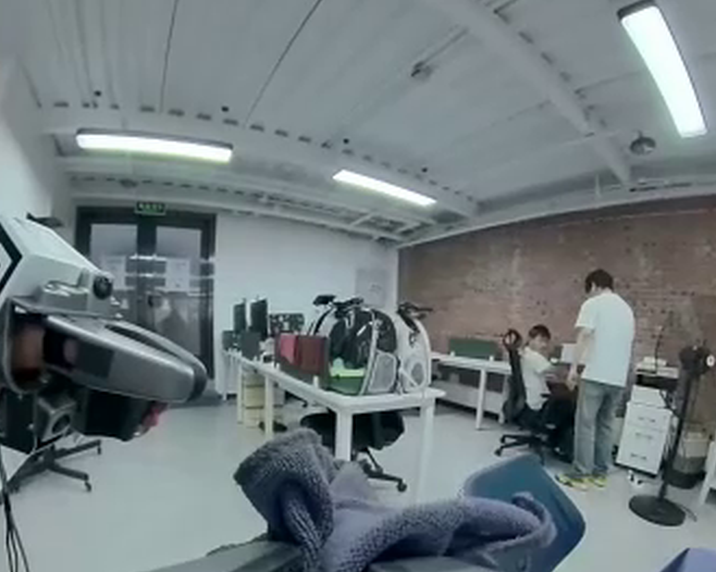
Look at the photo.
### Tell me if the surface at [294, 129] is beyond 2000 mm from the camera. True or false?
true

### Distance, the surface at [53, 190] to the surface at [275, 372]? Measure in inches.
Looks like 122.6 in.

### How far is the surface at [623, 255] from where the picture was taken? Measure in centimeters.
It's 312.2 cm away.

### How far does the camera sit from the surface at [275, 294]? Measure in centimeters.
Approximately 496.6 cm.

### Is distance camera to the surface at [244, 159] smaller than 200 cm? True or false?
false

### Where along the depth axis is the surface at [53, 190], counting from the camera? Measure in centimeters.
About 269.8 cm from the camera.

